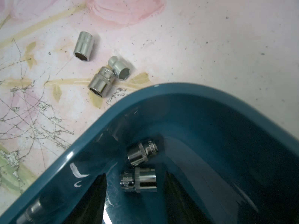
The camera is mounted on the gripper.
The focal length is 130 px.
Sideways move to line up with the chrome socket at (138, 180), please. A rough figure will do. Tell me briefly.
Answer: Probably 4 mm right.
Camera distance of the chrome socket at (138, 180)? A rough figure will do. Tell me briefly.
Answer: Around 101 mm.
